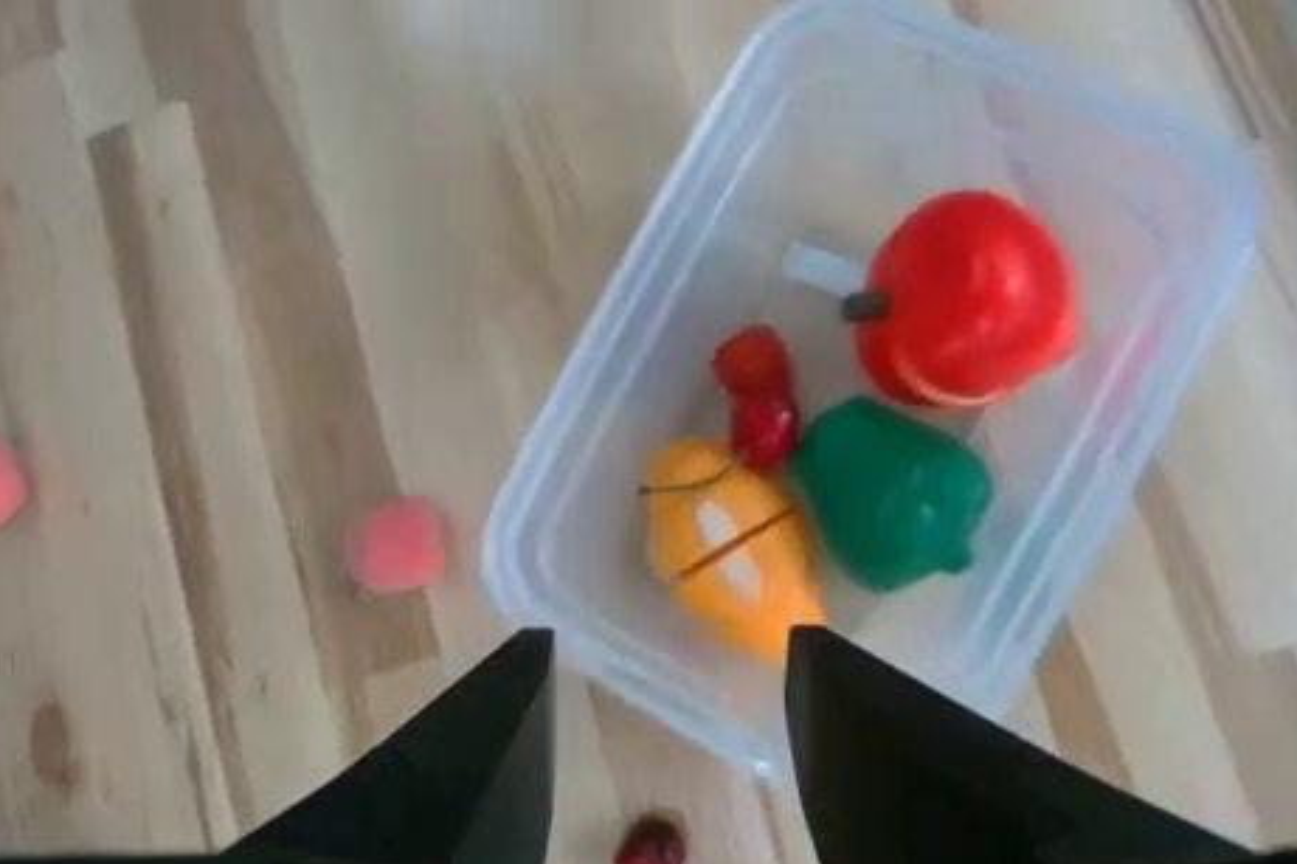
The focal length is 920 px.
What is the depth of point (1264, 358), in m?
0.270
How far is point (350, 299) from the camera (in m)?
0.323
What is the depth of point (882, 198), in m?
0.293
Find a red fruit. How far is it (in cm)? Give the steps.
Location: (972, 296)
Endpoints: (970, 189), (970, 403)
Apparent size = 403 - 189 = 214 px
True size: about 5.6 cm
Distance from the camera = focal length * true size / apparent size = 920 * 5.6 / 214 = 24.1 cm
